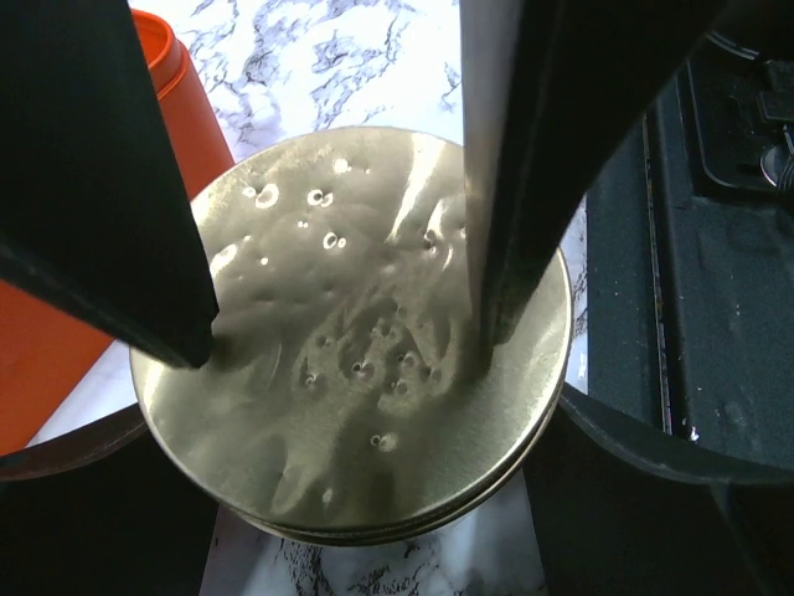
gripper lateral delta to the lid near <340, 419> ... left by 0.3 cm
